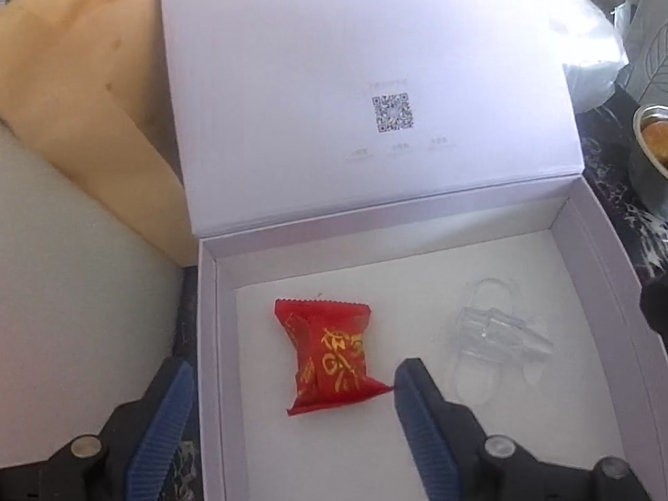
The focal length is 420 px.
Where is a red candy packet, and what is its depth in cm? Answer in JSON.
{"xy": [330, 355], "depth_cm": 18.1}
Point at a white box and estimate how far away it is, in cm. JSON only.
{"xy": [609, 250], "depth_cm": 17.8}
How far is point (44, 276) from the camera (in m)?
0.166
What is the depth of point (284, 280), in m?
0.227
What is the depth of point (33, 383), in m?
0.148
